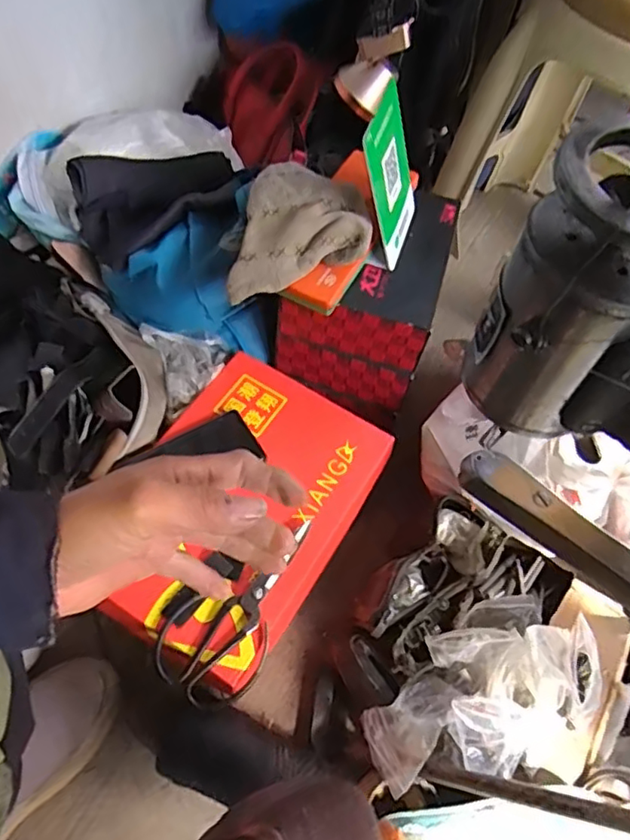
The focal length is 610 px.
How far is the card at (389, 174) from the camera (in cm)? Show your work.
Opposite edges: (394, 79), (389, 270)
Real size ≈ 20.0 cm
Size in the image = sqrt((394 - 389)^2 + (270 - 79)^2) = 191 px
Depth = focal length * real size / size in the image = 610 * 20.0 / 191 = 63.9 cm
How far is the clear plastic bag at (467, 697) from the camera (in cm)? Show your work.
Opposite edges: (364, 712), (599, 712)
Real size ≈ 21.7 cm
Size in the image = 599 - 364 = 235 px
Depth = focal length * real size / size in the image = 610 * 21.7 / 235 = 56.3 cm
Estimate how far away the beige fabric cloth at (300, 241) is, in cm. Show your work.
Opposite edges: (244, 231), (373, 231)
Real size ≈ 13.1 cm
Size in the image = 373 - 244 = 129 px
Depth = focal length * real size / size in the image = 610 * 13.1 / 129 = 61.9 cm
